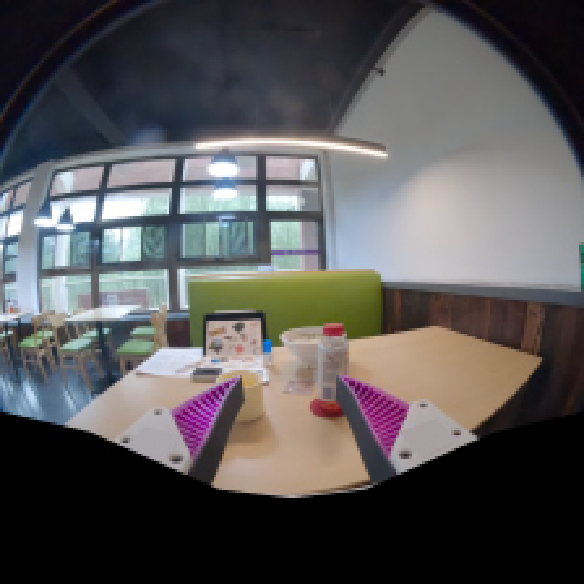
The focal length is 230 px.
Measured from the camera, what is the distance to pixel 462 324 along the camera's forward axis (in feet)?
2.694

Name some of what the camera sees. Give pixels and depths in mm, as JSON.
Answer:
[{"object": "white cup", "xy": [301, 358], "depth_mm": 650}, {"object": "light wooden table", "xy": [457, 366], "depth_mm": 523}, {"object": "red cap", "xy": [335, 329], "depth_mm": 452}]

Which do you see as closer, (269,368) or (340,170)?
(269,368)

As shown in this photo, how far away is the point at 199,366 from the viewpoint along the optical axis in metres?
0.672

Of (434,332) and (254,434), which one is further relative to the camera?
(434,332)

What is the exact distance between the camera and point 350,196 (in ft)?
7.879

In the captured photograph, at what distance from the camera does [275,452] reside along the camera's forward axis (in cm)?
30.2

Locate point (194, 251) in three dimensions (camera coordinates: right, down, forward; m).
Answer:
(-1.338, -0.528, 2.843)

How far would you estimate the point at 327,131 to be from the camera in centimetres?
263.2

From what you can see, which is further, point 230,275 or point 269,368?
point 230,275

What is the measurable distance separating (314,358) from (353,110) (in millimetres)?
2726

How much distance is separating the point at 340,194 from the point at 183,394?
110.18 inches

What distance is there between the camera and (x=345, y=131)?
2258mm

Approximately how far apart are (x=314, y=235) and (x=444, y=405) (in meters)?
3.065

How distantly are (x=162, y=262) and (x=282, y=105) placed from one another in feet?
8.342

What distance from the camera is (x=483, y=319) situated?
2.265 ft

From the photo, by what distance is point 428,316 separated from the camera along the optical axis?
1.075 meters

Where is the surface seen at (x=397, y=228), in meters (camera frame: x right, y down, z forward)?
(0.828, -0.498, 1.632)
